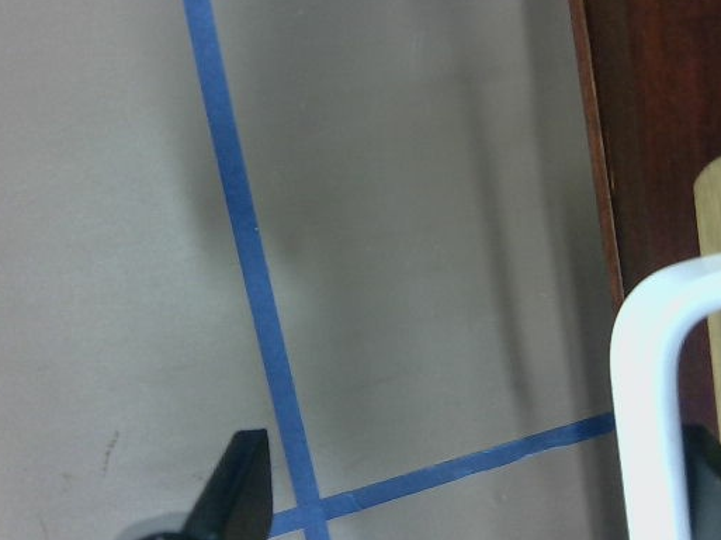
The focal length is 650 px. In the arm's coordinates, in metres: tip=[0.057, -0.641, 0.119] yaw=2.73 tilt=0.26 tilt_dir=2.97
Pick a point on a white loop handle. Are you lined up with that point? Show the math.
White loop handle: at (657, 404)
Where the gripper would land: (371, 329)
Error right in the image ≈ 0.033 m
Error up in the image ≈ 0.017 m, after correcting for the viewing angle (in raw pixels, the point is below the landing spot)
Image right, in the arm's axes = (cos(yaw), sin(yaw)) = (cos(2.73), sin(2.73)) = (-0.916, 0.400)
Image up, in the arm's axes = (-sin(yaw), cos(yaw)) = (-0.400, -0.916)
Move = error right * image right + error up * image up = 0.033 * (-0.916, 0.400) + 0.017 * (-0.400, -0.916) = (-0.037, -0.002) m
Goal = tip + move = (0.057, -0.641) + (-0.037, -0.002) = (0.020, -0.643) m
Distance to move = sqrt((-0.037)^2 + (-0.002)^2) = 0.037 m
Lined up (within 0.02 m)? 0.037 >= 0.02, so no
